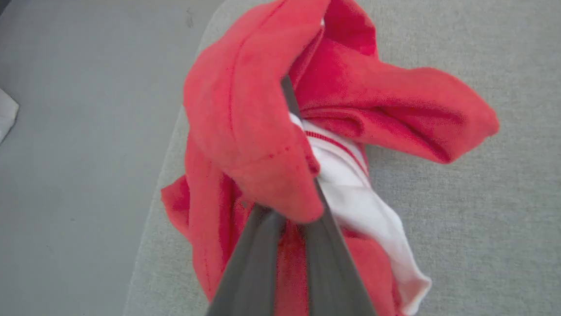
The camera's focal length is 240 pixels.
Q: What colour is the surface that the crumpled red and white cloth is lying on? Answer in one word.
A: Grey
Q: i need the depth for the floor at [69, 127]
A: 72.6 cm.
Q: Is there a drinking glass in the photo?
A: No, there is no drinking glass in view.
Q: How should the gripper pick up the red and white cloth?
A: Pinch a fold and lift slowly
